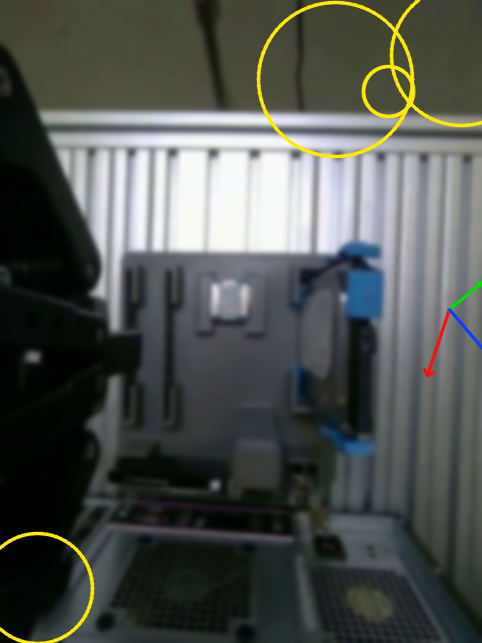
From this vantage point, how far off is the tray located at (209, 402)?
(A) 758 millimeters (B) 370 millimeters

B

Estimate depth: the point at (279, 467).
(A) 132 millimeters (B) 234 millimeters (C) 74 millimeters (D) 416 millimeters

B

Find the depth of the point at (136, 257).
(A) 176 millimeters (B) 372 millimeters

B

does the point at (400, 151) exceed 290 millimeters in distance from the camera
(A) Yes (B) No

A

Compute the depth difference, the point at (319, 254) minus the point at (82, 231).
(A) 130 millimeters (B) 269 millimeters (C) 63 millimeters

B

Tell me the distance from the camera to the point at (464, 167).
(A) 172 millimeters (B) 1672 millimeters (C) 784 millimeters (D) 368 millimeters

D

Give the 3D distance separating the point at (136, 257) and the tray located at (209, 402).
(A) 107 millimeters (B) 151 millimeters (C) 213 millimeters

B

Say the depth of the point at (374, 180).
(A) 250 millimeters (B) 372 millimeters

B

